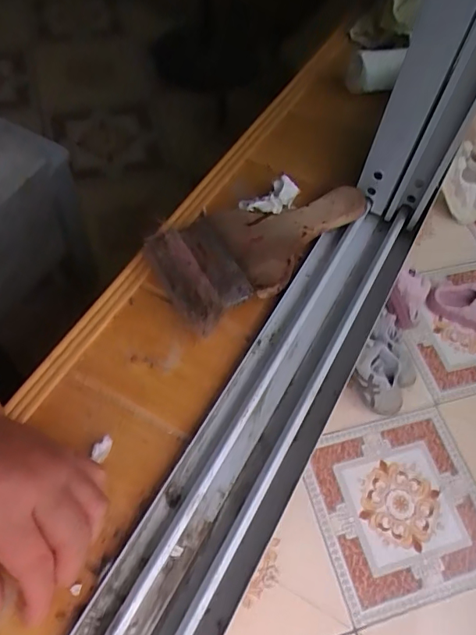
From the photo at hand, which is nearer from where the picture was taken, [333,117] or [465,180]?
[333,117]

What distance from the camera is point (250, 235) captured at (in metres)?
0.416

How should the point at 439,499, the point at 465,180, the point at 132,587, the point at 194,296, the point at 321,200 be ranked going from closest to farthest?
the point at 132,587
the point at 194,296
the point at 321,200
the point at 439,499
the point at 465,180

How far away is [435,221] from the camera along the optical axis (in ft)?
4.909

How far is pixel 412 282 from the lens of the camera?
1.341m

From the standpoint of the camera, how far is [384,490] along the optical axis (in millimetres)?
1206

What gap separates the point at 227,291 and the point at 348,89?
1.038ft

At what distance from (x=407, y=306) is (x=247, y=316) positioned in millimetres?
1099

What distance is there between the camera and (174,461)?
1.083 feet

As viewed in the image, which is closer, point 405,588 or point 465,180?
point 405,588

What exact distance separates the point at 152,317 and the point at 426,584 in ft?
3.434

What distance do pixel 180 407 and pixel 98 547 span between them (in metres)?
0.099

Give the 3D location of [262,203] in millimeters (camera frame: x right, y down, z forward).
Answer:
(21, -97, 423)

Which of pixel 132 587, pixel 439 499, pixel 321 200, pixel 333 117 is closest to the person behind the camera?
pixel 132 587

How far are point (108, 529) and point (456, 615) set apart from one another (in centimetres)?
108.5

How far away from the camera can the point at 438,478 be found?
1238 mm

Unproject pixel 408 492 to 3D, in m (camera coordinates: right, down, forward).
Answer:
(0.414, 0.425, 1.209)

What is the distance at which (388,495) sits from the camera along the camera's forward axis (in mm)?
1203

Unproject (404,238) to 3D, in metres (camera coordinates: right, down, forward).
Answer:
(0.150, -0.071, 0.449)

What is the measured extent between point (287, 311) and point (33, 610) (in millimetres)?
257

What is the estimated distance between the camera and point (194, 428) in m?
0.343

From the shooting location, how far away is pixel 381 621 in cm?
106.2

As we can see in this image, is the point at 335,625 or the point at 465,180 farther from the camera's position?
the point at 465,180
